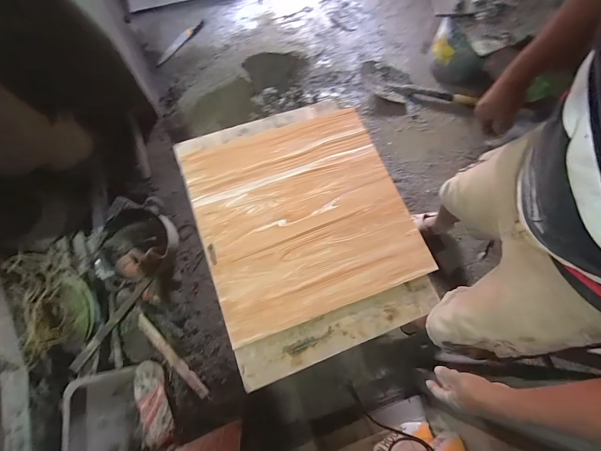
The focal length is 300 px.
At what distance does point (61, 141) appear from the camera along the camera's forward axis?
122.9 cm

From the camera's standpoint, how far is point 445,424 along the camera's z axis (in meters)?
1.08

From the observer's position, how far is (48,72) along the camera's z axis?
3.617 feet

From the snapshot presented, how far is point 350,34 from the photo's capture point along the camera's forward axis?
186.4 centimetres

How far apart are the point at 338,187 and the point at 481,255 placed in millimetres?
823

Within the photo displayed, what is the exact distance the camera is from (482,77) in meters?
1.67

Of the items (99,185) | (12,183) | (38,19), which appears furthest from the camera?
(99,185)

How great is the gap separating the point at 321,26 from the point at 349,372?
1938mm

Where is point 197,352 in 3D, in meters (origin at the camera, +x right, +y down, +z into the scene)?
(-0.399, 0.491, 1.152)

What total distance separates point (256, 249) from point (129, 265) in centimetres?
59.3

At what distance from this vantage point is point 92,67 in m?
1.24

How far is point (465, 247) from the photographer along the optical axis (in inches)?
53.13

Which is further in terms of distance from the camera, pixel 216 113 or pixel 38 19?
pixel 216 113

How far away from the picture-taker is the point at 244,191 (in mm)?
945

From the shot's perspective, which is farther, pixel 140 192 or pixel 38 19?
pixel 140 192

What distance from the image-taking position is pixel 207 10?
72.07 inches

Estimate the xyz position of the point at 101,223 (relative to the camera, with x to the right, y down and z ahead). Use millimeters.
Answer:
(-898, -8, 1339)

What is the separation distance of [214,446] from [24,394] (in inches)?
23.82

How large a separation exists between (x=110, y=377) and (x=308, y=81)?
1.61 meters

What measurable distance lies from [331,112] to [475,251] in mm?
894

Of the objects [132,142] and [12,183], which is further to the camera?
[132,142]

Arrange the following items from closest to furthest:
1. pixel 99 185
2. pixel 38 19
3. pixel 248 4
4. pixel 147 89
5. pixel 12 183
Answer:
pixel 38 19 → pixel 12 183 → pixel 99 185 → pixel 147 89 → pixel 248 4

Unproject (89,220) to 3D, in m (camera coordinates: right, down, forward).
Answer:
(-0.930, -0.023, 1.310)
